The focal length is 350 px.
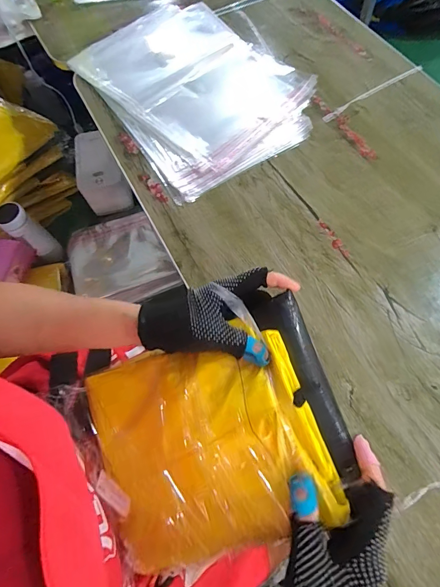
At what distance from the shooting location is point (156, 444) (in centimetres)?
35.6

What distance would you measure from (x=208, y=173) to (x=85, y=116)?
0.77m

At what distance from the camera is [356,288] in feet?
1.53

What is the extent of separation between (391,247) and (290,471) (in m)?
0.34

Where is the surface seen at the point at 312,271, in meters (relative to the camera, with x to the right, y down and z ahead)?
(0.130, -0.034, 0.476)

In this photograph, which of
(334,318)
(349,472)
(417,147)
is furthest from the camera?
(417,147)

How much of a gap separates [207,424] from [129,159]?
42.4 centimetres

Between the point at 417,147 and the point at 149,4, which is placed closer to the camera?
the point at 417,147

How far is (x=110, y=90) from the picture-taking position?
1.926 feet

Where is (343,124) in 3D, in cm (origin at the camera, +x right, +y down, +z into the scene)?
(22.0, -30.0, 55.8)

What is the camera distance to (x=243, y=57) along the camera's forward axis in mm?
620

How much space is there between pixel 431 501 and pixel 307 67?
705 millimetres

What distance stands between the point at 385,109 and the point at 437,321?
0.40m

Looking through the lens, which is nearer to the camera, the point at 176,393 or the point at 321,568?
the point at 321,568

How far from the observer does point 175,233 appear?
1.658 ft

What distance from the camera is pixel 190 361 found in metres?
0.35

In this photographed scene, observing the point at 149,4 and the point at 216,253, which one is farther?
the point at 149,4

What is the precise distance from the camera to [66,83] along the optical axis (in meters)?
0.96

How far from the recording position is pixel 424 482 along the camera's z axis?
393mm

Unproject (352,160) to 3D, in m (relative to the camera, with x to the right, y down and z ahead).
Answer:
(0.220, -0.220, 0.527)

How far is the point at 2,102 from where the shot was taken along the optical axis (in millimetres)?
788

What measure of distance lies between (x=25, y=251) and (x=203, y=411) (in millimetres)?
741

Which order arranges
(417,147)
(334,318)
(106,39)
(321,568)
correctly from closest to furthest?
(321,568), (334,318), (417,147), (106,39)
